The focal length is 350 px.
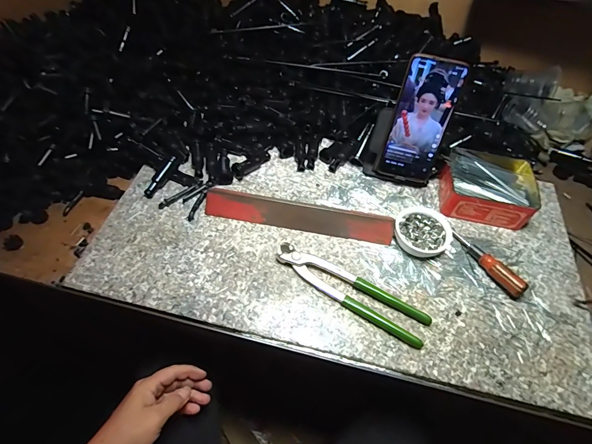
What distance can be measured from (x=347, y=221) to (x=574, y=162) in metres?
0.485

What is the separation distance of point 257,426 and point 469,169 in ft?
2.866

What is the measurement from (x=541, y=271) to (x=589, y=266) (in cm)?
10.5

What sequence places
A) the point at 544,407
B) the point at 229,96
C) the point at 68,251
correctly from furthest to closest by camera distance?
the point at 229,96 > the point at 68,251 > the point at 544,407

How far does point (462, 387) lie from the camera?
14.97 inches

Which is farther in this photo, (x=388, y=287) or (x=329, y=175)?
(x=329, y=175)

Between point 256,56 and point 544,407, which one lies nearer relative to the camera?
point 544,407

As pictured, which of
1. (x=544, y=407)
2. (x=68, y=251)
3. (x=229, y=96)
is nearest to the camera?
(x=544, y=407)

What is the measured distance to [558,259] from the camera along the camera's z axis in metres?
0.483

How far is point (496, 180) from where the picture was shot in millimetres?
531

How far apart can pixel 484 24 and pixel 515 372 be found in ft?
2.424

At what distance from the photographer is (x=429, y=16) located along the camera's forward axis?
2.095 feet

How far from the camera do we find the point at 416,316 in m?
0.421

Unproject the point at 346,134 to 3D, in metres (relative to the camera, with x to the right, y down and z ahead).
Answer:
(0.082, -0.142, 0.566)

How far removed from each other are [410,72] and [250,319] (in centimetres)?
37.9

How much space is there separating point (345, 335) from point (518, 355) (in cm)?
20.1

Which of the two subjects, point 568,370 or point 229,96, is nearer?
point 568,370

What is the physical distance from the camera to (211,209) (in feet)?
1.619

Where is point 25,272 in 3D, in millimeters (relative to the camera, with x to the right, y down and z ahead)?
(-356, 66, 457)

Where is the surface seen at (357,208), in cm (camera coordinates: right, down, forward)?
(9.2, -2.1, 51.7)

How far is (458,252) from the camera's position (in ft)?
1.573

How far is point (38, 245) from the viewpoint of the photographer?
48.5cm

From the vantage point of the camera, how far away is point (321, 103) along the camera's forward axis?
1.912 ft
